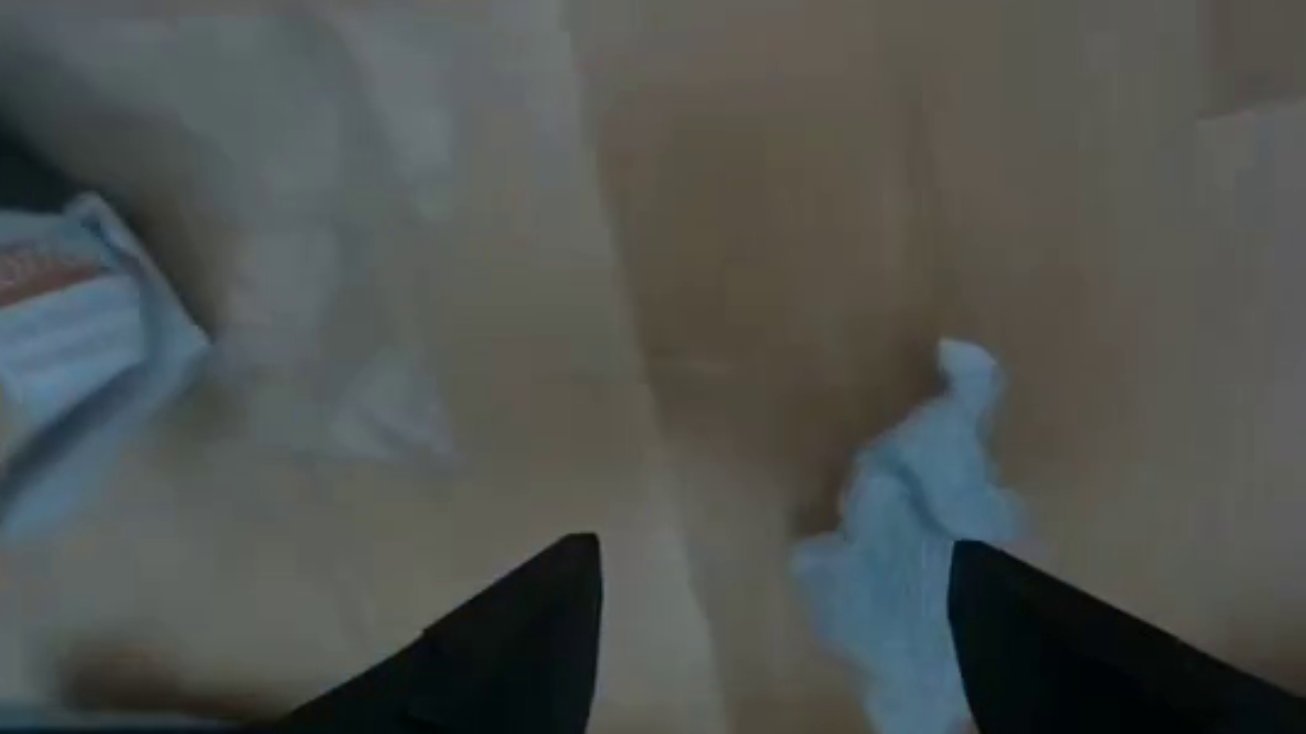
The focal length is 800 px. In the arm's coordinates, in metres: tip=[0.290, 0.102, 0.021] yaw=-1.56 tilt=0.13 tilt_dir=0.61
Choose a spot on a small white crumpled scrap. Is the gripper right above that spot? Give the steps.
Small white crumpled scrap: at (908, 568)
Where the gripper would land: (767, 510)
Gap right in the image: about 0.022 m
Gap up in the image: about -0.006 m
Image right, in the arm's axes = (cos(yaw), sin(yaw)) = (cos(-1.56), sin(-1.56)) = (0.011, -1.000)
Image up, in the arm's axes = (-sin(yaw), cos(yaw)) = (1.000, 0.011)
Move = gap right * image right + gap up * image up = 0.022 * (0.011, -1.000) + (-0.006) * (1.000, 0.011) = (-0.006, -0.022) m
New position = tip + move = (0.290, 0.102) + (-0.006, -0.022) = (0.284, 0.080) m
Distance to move = sqrt((-0.006)^2 + (-0.022)^2) = 0.023 m
Lined up (within 0.02 m)? 0.023 >= 0.02, so no
